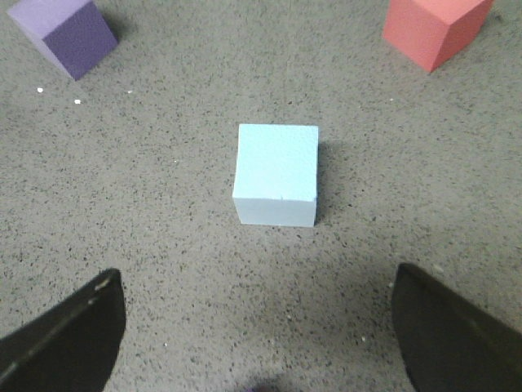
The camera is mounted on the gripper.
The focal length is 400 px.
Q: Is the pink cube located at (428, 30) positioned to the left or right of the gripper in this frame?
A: right
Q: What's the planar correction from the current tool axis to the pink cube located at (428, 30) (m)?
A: right by 0.138; up by 0.074
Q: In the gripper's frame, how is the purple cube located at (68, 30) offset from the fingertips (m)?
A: left by 0.179; up by 0.074; forward by 0.298
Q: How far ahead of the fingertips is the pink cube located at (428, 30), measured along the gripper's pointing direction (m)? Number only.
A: 0.269
